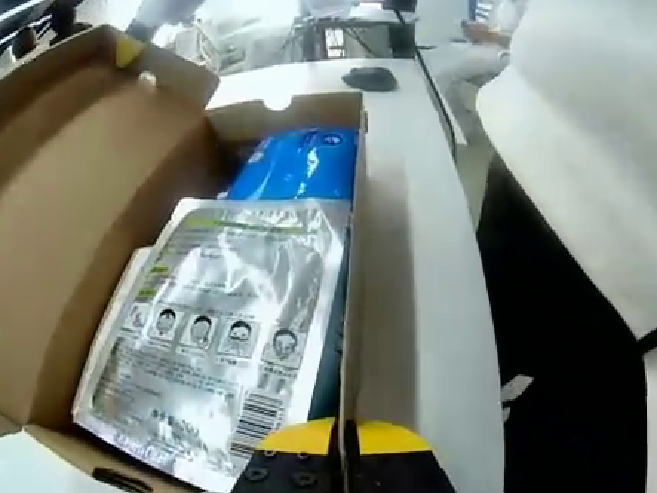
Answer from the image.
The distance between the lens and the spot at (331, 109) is 0.265 metres.
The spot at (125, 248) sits 0.180 metres from the camera.
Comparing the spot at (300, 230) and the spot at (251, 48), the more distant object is the spot at (251, 48).
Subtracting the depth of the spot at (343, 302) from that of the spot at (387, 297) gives 0.067 metres.
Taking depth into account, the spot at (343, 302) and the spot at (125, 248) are 0.150 metres apart.
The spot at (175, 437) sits 0.106 metres from the camera.
